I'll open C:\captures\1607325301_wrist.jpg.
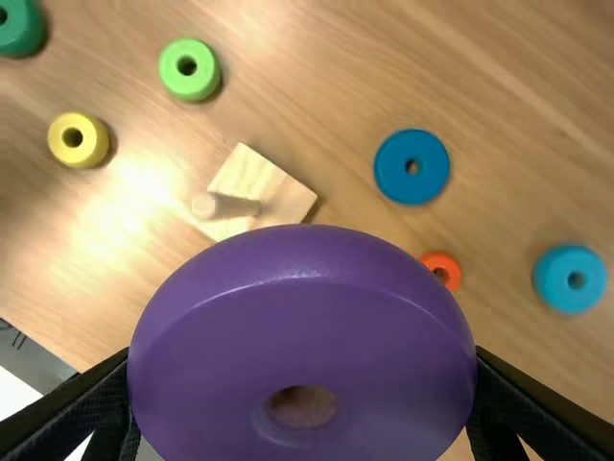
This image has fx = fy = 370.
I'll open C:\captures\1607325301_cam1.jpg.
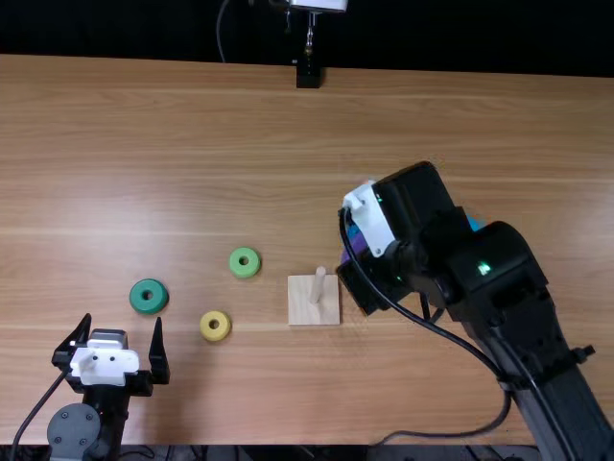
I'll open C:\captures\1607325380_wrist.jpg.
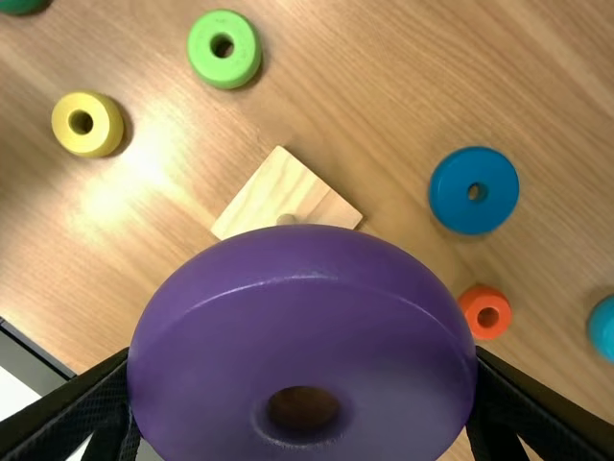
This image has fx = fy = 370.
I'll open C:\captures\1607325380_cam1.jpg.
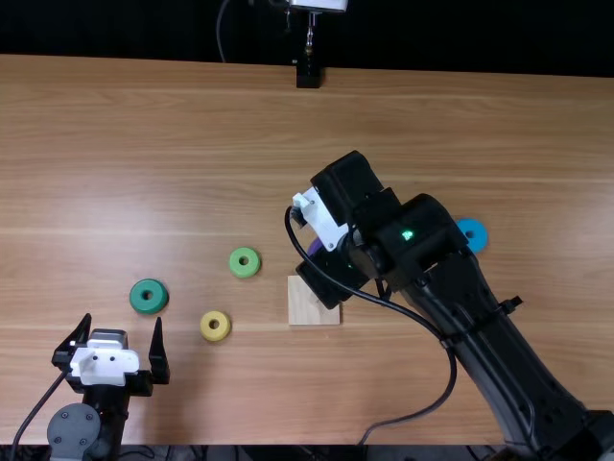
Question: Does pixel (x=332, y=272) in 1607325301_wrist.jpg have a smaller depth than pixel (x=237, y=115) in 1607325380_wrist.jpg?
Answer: yes

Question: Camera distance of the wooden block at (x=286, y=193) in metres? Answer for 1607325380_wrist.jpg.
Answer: approx. 0.280 m

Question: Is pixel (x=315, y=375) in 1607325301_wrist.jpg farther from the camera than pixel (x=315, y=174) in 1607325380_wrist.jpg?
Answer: no

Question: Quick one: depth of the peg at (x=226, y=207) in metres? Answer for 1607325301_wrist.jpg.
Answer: approx. 0.218 m

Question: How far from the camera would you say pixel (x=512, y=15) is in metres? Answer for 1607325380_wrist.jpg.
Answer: approx. 0.274 m

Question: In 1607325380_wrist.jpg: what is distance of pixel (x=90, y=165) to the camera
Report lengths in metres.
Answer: approx. 0.293 m

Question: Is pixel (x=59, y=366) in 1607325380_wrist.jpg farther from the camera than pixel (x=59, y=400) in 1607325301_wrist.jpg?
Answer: yes

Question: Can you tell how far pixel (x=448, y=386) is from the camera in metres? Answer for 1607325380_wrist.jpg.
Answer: approx. 0.079 m

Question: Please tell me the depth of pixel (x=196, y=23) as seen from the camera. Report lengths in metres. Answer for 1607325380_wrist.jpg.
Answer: approx. 0.259 m

